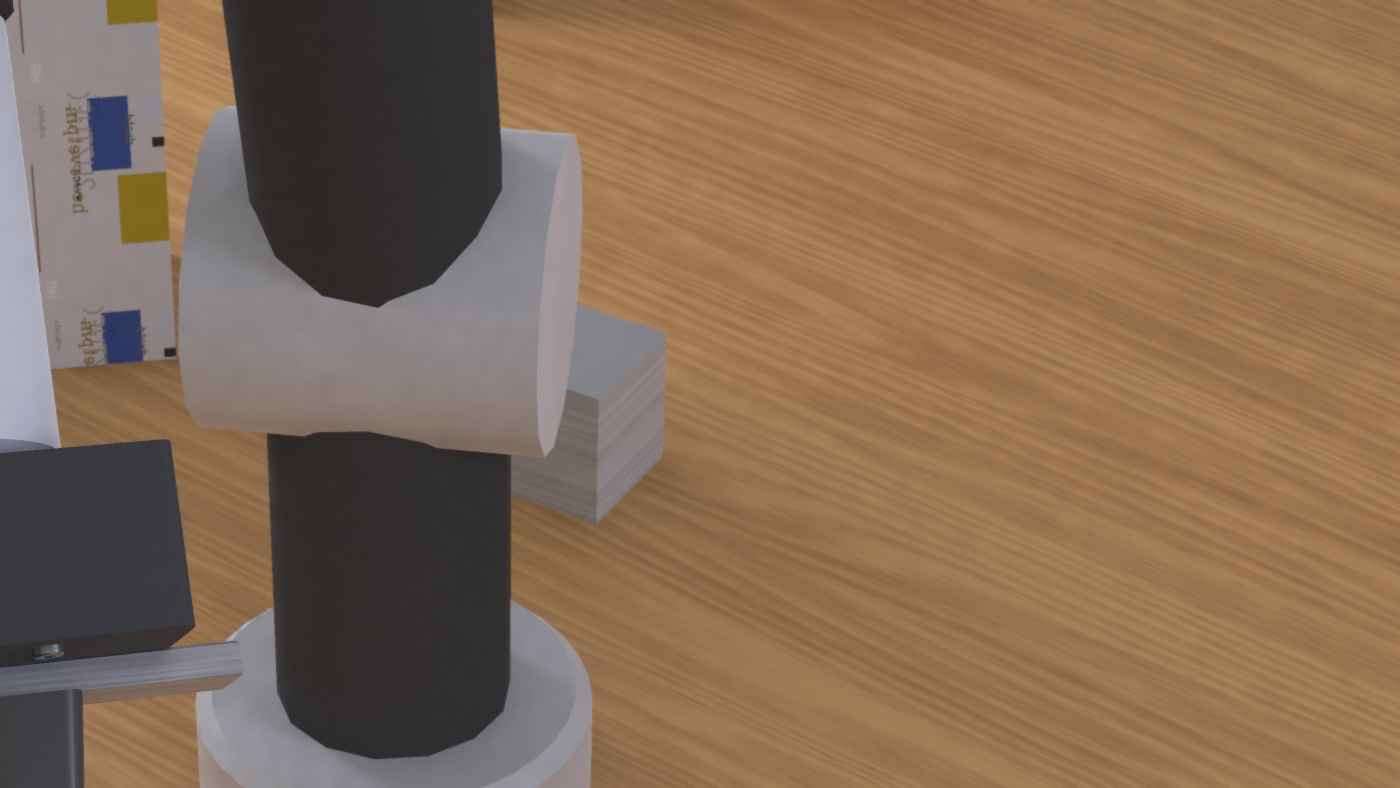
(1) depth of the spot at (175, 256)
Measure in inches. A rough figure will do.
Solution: It's about 47 inches away.
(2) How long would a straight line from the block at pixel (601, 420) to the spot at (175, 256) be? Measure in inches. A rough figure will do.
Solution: approx 7 inches
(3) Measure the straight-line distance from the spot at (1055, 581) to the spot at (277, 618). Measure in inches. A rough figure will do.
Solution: About 9 inches.
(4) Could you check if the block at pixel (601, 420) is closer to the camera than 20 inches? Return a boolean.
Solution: False
